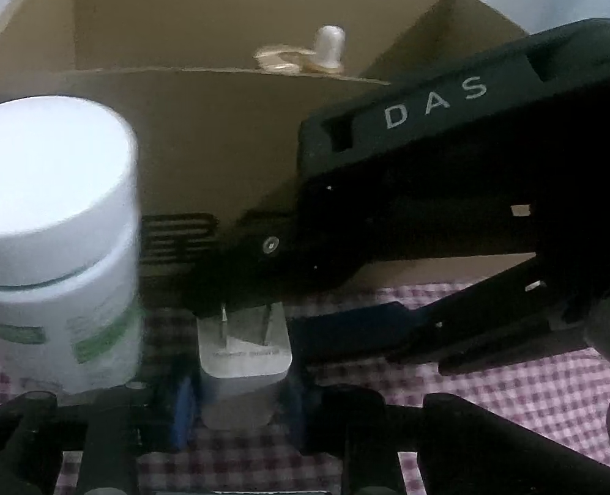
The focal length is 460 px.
Find the real distance, not the image one, between pixel (x=487, y=360) and pixel (x=354, y=462). Answer in cm. 7.4 cm
Find the real distance, not the image one, between pixel (x=254, y=371) and pixel (x=43, y=431). Answer in cm. 5.3 cm
Find the real distance, not the image one, between pixel (x=123, y=214) and pixel (x=149, y=274). Answer in cm. 7.6 cm
Could you estimate how far pixel (x=254, y=371) is from the camera? Answer in cm. 11.0 cm
Between pixel (x=123, y=214) and pixel (x=275, y=130), which is further from where the shot was taken? Pixel (x=275, y=130)
Which has the larger depth value, pixel (x=43, y=431) or pixel (x=487, y=360)? Pixel (x=487, y=360)
Could you estimate how far pixel (x=354, y=462) is from the camera? Answer in cm. 7.3 cm
